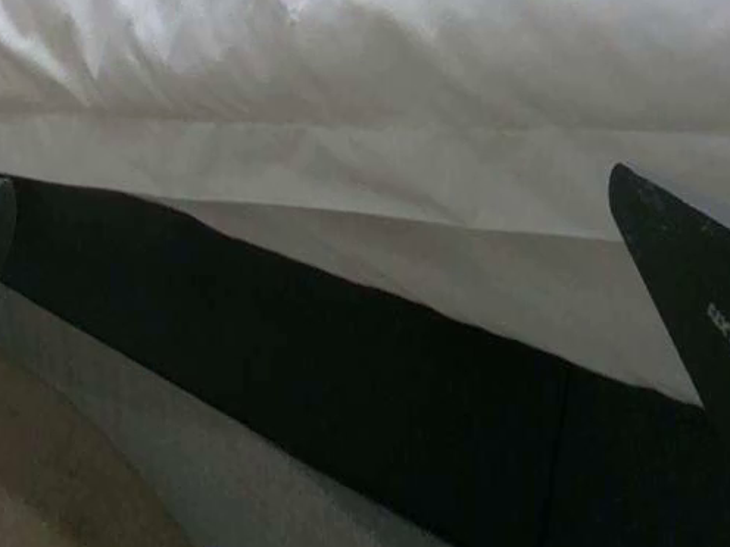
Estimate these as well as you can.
<question>The spot at (412, 221) — depth? Reply in plain English.</question>
<answer>I'd estimate 26.7 cm.</answer>
<question>Is the spot at (0, 68) nearer to the camera than the spot at (518, 240), or the other way round? Reply in plain English.</question>
<answer>The spot at (518, 240) is nearer.</answer>
<question>From where this photo was taken, how far away is the spot at (250, 127)? Reply in plain English.</question>
<answer>About 25.6 cm from the camera.</answer>
<question>Which is nearer in depth, the spot at (560, 149) or the spot at (552, 306)? Reply in plain English.</question>
<answer>The spot at (560, 149) is in front.</answer>
